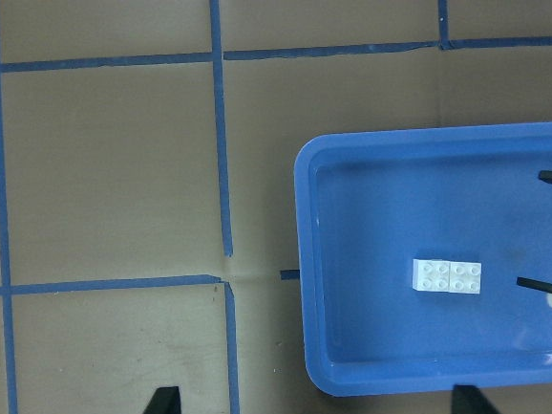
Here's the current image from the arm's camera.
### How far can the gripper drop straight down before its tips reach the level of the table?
I'd estimate 12.6 inches.

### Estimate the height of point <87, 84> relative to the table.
It's 0.0 inches up.

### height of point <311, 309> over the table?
It's 1.3 inches up.

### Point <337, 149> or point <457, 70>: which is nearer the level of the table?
Point <457, 70> is lower.

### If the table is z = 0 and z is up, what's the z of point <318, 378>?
Its height is 1.3 inches.

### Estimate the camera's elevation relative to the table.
The camera is at 18.9 inches.

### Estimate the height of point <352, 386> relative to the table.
Its height is 1.2 inches.

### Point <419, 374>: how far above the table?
Its height is 0.9 inches.

